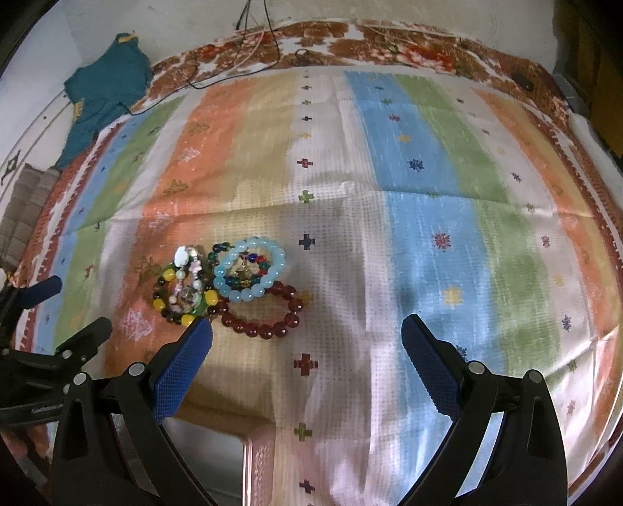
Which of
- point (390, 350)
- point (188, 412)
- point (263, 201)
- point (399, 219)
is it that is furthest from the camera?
point (263, 201)

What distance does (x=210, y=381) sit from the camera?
0.601ft

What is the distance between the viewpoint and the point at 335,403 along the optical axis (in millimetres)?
162

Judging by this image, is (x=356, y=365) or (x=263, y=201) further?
(x=263, y=201)

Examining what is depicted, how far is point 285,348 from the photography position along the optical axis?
193mm

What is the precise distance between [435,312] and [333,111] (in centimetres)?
32.9

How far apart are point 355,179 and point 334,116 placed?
0.14m

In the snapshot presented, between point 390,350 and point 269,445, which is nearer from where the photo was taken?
point 269,445

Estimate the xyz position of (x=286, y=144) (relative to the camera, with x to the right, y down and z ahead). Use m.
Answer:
(-0.034, -0.150, 0.304)

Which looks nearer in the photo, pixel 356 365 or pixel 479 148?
pixel 356 365

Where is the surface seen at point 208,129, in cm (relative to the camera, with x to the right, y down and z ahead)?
(-17.9, -21.8, 35.0)

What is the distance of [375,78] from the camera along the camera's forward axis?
401 millimetres

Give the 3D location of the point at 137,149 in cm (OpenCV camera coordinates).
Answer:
(-35.8, -21.7, 36.4)

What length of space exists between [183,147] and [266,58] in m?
0.40

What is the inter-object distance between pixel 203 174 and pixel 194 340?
274mm

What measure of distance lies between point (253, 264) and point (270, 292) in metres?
0.04

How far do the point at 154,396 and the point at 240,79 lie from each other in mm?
615

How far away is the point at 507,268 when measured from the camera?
0.20 meters

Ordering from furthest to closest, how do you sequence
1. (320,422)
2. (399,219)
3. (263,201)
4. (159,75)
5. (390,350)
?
(159,75) > (263,201) > (399,219) > (390,350) > (320,422)

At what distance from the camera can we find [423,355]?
0.289ft

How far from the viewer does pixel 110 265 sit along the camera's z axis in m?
0.24

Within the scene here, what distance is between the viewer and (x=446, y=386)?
0.07 meters

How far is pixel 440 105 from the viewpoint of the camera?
0.35 meters
